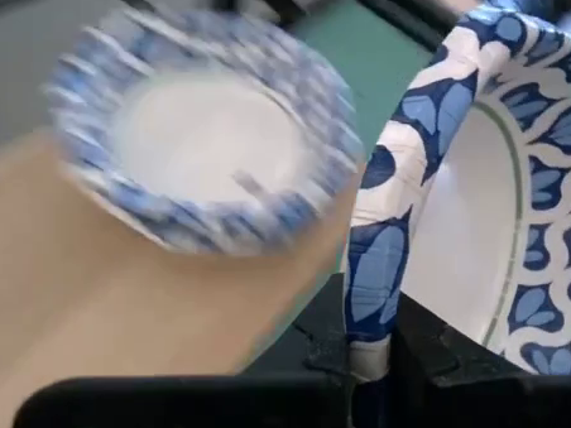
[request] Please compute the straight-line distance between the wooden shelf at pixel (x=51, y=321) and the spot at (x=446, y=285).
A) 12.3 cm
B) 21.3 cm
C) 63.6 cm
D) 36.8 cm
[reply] B)
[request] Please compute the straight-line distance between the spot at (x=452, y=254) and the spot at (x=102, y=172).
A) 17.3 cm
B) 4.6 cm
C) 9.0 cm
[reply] A)
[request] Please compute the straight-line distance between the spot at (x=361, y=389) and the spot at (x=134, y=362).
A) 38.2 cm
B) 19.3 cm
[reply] B)
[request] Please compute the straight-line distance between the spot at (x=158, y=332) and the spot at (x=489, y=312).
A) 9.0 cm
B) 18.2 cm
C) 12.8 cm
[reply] B)
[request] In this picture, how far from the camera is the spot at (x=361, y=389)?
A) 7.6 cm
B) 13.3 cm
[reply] A)
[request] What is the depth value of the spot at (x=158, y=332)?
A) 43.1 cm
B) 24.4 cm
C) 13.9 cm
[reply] B)
